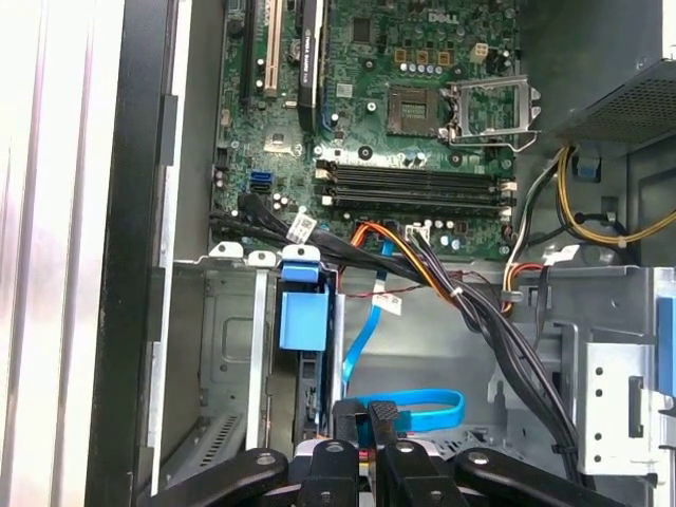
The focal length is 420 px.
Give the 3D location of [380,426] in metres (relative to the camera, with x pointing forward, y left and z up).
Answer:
(0.139, -0.015, -0.055)

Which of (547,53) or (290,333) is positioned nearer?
(290,333)

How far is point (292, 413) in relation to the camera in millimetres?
195

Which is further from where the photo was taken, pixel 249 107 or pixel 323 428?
pixel 249 107

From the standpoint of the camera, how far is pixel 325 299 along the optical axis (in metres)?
0.195

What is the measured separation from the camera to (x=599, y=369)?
7.62 inches

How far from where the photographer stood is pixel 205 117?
30.0 cm

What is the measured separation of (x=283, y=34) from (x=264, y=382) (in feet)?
0.926

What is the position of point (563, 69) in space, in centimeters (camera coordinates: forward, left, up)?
(29.5, -16.2, 13.6)

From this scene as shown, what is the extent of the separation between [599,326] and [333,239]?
0.163 meters

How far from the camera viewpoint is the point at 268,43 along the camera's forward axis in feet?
1.080

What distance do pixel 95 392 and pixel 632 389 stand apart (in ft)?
0.786

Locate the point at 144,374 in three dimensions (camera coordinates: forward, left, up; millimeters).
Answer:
(174, 81, -48)

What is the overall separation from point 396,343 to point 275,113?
215mm

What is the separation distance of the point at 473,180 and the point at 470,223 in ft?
0.115

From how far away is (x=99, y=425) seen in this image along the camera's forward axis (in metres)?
0.169

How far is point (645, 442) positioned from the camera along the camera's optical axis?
0.637ft

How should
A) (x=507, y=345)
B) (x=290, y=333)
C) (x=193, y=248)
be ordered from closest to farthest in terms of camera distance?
(x=290, y=333) < (x=507, y=345) < (x=193, y=248)

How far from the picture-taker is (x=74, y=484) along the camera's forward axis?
0.557 feet

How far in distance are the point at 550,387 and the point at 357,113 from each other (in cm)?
24.4

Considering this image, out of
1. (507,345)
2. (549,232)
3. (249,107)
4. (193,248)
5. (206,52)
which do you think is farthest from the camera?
(549,232)

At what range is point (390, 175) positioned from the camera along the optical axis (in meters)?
0.333

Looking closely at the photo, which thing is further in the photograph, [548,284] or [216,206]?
[216,206]
